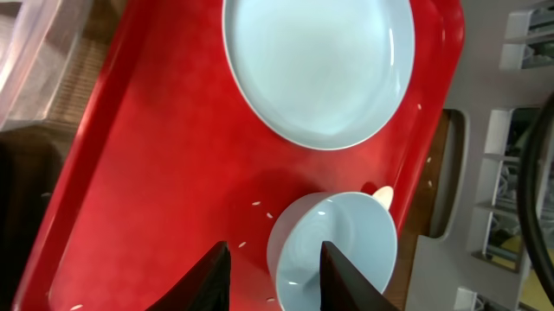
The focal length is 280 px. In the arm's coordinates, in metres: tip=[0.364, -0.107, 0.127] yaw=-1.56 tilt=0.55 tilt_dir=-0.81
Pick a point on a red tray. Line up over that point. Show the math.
Red tray: pixel (177, 158)
Spot straight below the gripper: (205, 184)
Offset right in the picture ≈ -0.020 m
Offset up in the picture ≈ 0.021 m
Picture right, in the arm's axes = (cos(yaw), sin(yaw)) = (cos(-1.56), sin(-1.56)) = (0.011, -1.000)
Picture up, in the arm's axes = (-sin(yaw), cos(yaw)) = (1.000, 0.011)
Move = offset right × picture right + offset up × picture up = -0.020 × (0.011, -1.000) + 0.021 × (1.000, 0.011) = (0.021, 0.020) m
Goal = tip + move = (0.364, -0.107) + (0.021, 0.020) = (0.385, -0.087) m
Distance to move = √(0.021² + 0.020²) = 0.029 m
Lined up before moving (within 0.02 m)? 0.029 ≥ 0.02, so no
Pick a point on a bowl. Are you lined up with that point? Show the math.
Bowl: pixel (320, 52)
Spot straight below the gripper: (205, 184)
Offset right in the picture ≈ 0.100 m
Offset up in the picture ≈ 0.111 m
Picture right, in the arm's axes = (cos(yaw), sin(yaw)) = (cos(-1.56), sin(-1.56)) = (0.011, -1.000)
Picture up, in the arm's axes = (-sin(yaw), cos(yaw)) = (1.000, 0.011)
Move = offset right × picture right + offset up × picture up = 0.100 × (0.011, -1.000) + 0.111 × (1.000, 0.011) = (0.112, -0.099) m
Goal = tip + move = (0.364, -0.107) + (0.112, -0.099) = (0.476, -0.206) m
Distance to move = √(0.112² + (-0.099)²) = 0.149 m
Lined up (within 0.02 m)? 0.149 ≥ 0.02, so no
